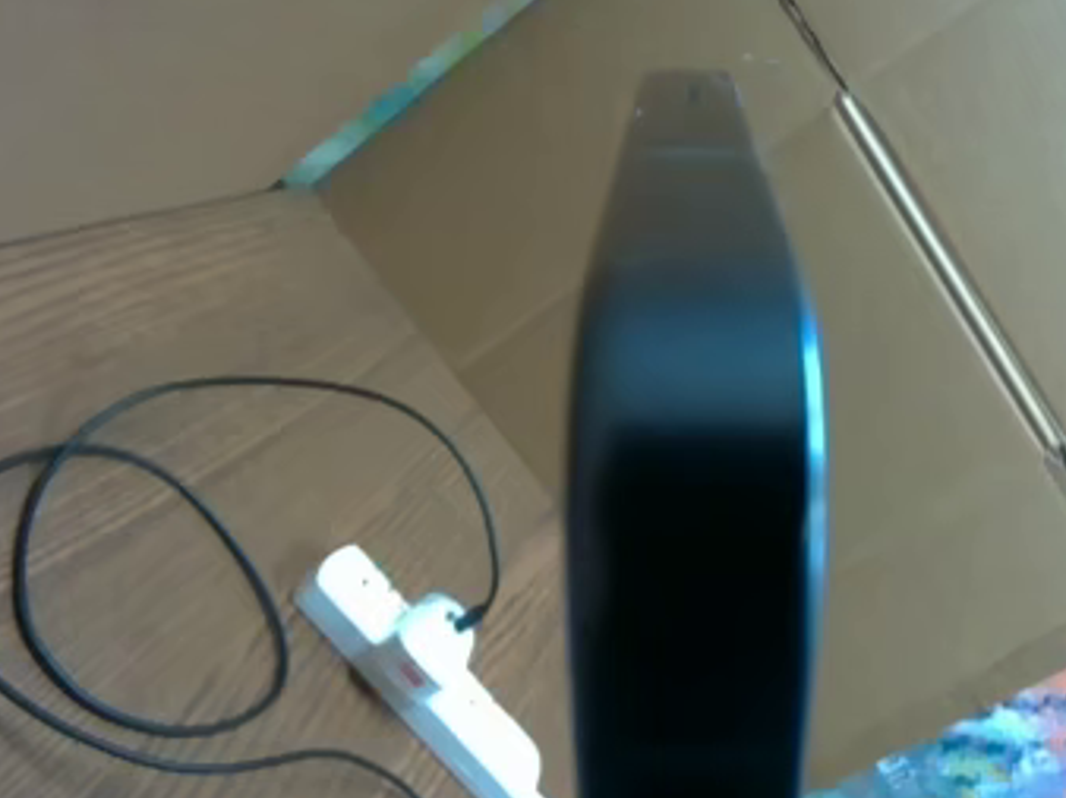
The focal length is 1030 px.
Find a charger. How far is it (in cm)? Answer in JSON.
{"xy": [408, 641], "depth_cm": 62.1}
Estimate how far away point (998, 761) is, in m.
1.115
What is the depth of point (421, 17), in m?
0.775
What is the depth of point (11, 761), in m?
0.430
